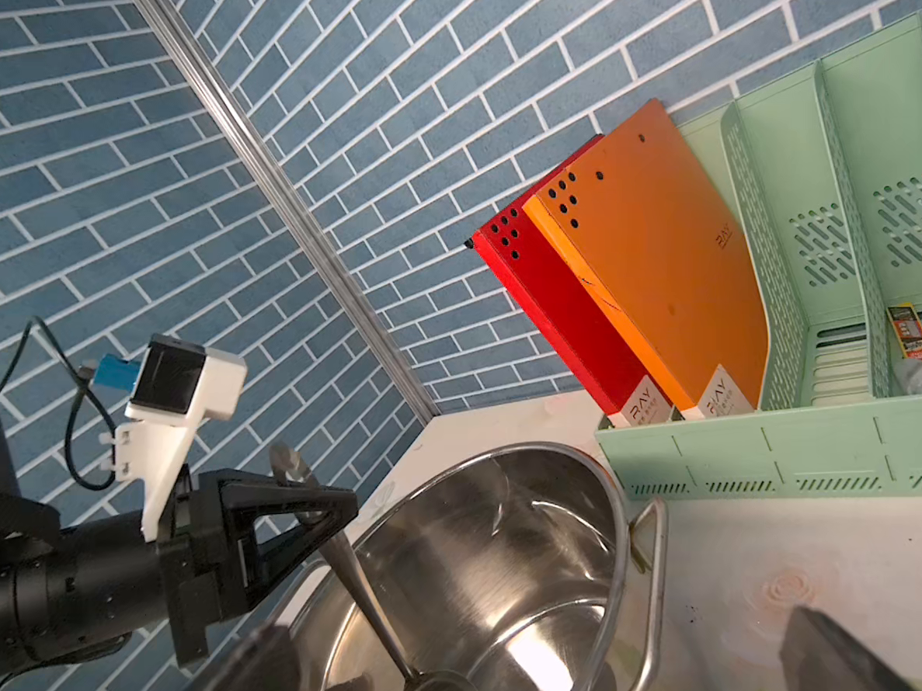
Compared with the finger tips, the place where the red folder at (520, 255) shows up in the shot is higher.
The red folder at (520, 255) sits 47 cm from the camera.
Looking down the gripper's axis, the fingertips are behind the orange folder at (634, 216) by 40 cm.
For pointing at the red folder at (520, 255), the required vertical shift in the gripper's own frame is down.
